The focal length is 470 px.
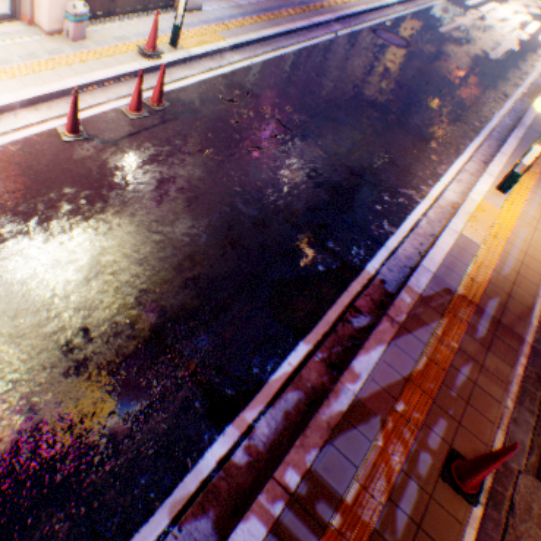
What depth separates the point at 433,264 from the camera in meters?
7.69

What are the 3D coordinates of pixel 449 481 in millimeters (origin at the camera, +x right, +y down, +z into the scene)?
(1762, 2061, 5433)

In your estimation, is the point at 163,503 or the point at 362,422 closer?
the point at 163,503

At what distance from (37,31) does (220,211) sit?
5.42m

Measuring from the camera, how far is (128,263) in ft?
19.3

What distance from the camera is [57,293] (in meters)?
5.29

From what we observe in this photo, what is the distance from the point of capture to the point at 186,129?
8122 millimetres

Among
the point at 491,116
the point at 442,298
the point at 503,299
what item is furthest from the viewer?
the point at 491,116

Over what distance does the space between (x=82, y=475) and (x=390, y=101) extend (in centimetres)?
1070

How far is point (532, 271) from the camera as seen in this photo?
848 centimetres

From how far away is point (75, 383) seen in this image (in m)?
4.79

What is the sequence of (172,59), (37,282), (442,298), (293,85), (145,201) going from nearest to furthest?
1. (37,282)
2. (145,201)
3. (442,298)
4. (172,59)
5. (293,85)

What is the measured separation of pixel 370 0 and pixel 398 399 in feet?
53.0

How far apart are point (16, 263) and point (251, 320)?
2920 mm

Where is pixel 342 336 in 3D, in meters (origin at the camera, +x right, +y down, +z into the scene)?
(0.88, 0.79, 6.40)

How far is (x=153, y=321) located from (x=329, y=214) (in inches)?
146

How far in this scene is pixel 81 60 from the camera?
8.02 metres

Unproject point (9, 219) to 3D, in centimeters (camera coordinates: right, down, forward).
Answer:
(-334, -66, 564)

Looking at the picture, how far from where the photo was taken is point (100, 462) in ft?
14.7

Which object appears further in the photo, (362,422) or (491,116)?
(491,116)

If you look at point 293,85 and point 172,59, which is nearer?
point 172,59

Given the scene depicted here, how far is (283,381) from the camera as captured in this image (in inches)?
224

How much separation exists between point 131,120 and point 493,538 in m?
7.26
